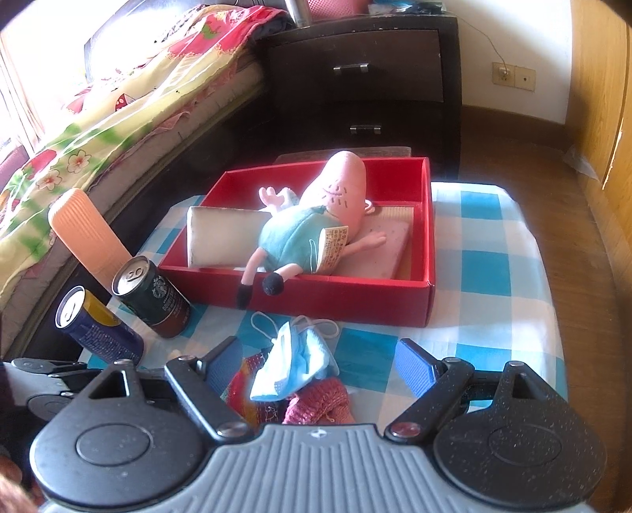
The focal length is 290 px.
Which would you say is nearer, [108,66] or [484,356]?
[484,356]

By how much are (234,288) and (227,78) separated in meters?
0.618

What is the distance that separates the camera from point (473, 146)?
34.28 inches

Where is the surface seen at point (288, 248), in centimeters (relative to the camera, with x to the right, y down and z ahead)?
(-2.6, -2.2, 24.7)

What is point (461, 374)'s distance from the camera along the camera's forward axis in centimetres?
8.0

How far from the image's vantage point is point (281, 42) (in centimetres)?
60.9

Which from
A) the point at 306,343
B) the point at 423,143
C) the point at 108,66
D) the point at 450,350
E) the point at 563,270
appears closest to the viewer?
the point at 306,343

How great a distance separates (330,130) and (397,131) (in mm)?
202

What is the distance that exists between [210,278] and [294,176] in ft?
0.595

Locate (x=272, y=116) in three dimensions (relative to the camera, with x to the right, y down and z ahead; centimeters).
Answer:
(-14.0, -48.7, 80.7)

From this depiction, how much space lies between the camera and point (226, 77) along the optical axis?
1.956ft

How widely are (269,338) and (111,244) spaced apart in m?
0.223

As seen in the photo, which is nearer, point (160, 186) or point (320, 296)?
point (320, 296)

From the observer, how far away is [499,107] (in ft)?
2.684

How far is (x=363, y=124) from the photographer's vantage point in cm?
74.4

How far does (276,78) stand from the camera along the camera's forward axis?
705mm

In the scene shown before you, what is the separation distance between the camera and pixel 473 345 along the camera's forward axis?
23.4 centimetres

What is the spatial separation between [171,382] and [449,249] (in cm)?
30.2

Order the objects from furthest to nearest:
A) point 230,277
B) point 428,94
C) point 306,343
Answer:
point 428,94
point 230,277
point 306,343

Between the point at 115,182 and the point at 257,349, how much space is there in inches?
16.41

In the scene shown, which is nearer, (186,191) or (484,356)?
(484,356)

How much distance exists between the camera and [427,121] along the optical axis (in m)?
0.660

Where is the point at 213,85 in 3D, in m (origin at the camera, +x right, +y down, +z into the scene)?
(-0.252, -0.453, 0.569)
